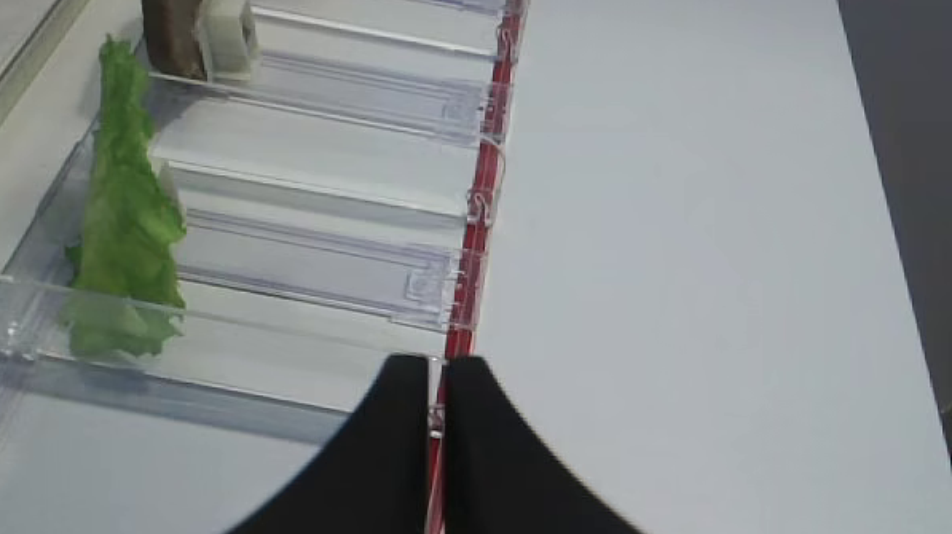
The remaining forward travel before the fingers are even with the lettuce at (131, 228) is 14.1 cm.
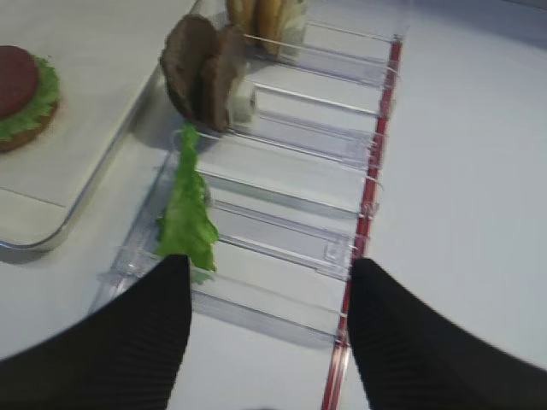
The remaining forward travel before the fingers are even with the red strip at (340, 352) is 13.4 cm.
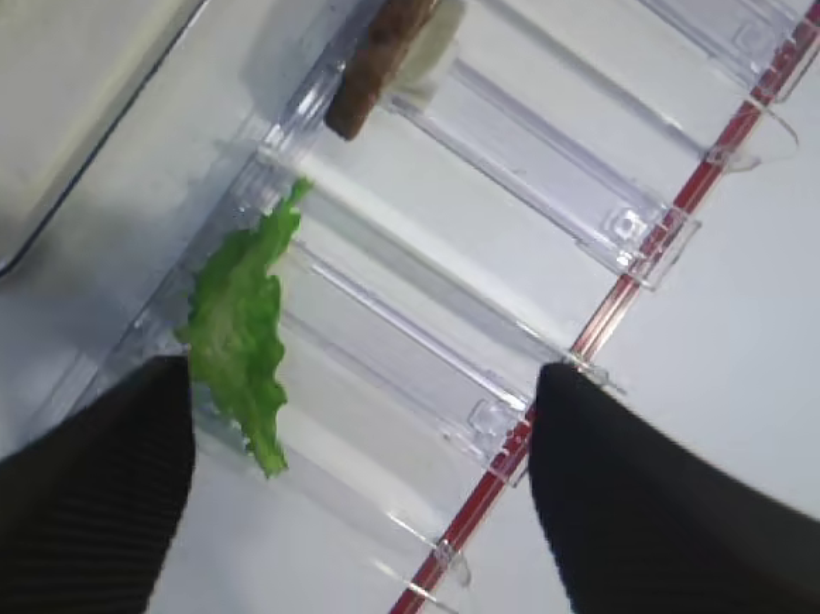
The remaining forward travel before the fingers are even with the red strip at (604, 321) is 18.2 cm.
